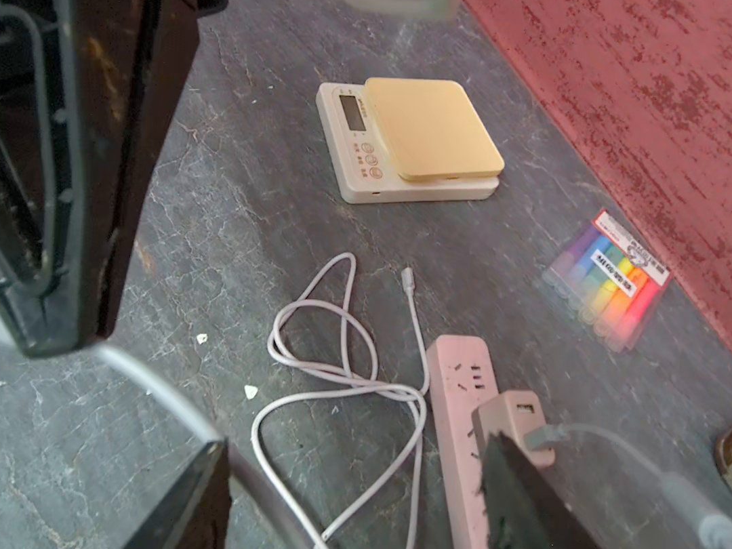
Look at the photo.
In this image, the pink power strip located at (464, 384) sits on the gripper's right.
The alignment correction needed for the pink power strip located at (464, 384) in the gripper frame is 8.0 cm to the right and 16.2 cm down.
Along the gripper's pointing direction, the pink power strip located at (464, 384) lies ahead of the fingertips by 18.0 cm.
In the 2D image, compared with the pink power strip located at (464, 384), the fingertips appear lower.
